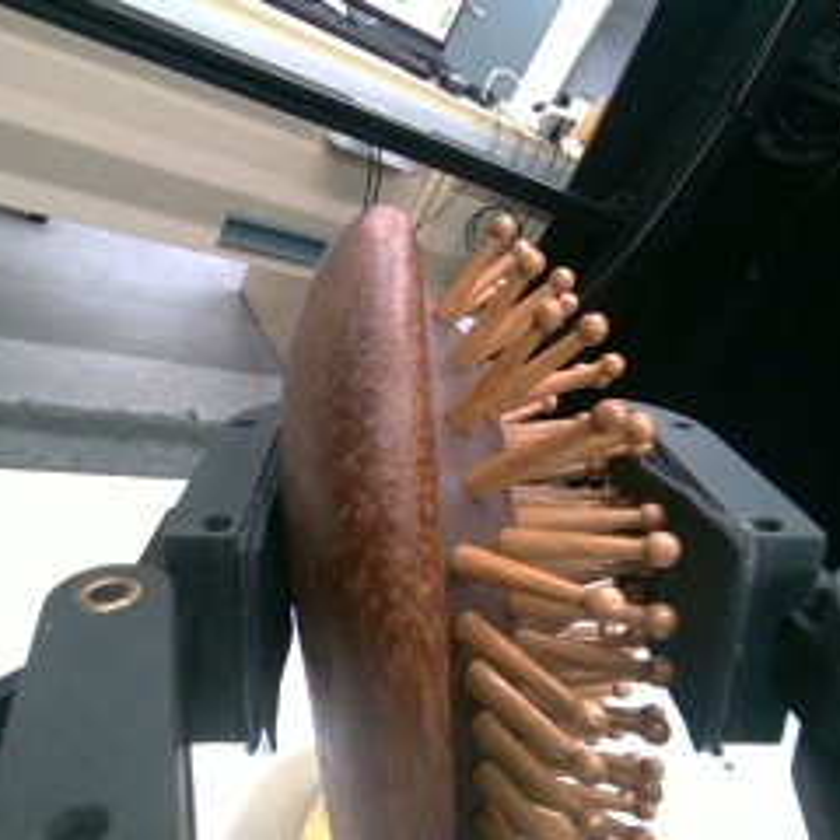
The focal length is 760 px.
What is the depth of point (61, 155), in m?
1.183
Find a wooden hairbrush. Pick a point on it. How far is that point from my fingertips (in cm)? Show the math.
Where the fingertips would meet: at (440, 470), depth: about 11.4 cm
Wooden hairbrush: at (474, 551), depth: about 8.7 cm
Forward = object depth - fingertip depth = 8.7 - 11.4 = -2.7 cm
Right of the fingertips: about 0.2 cm
Down from the fingertips: about 0.8 cm
Distance = sqrt(forward^2 + right^2 + down^2) = sqrt((-2.7)^2 + 0.2^2 + 0.8^2) = 2.8 cm
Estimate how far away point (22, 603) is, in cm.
28.1
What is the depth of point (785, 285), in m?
1.282
